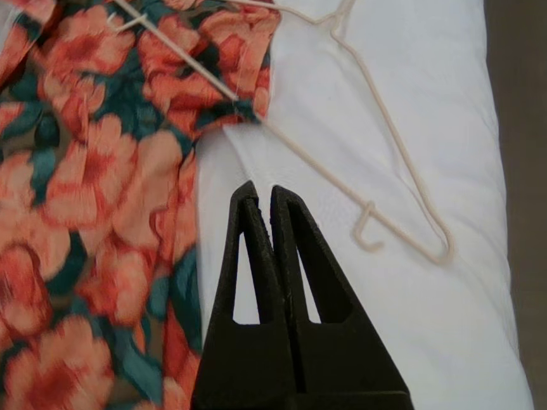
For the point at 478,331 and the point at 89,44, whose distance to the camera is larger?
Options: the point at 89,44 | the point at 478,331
the point at 89,44

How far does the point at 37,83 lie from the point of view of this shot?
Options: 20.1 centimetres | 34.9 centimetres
34.9 centimetres

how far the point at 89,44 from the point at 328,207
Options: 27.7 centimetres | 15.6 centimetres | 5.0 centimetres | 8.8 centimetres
27.7 centimetres

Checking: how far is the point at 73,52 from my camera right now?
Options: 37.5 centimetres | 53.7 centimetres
37.5 centimetres

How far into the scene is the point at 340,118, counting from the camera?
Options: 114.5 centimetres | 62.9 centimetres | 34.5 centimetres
34.5 centimetres

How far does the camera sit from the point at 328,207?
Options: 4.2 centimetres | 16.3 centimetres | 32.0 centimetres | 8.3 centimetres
32.0 centimetres

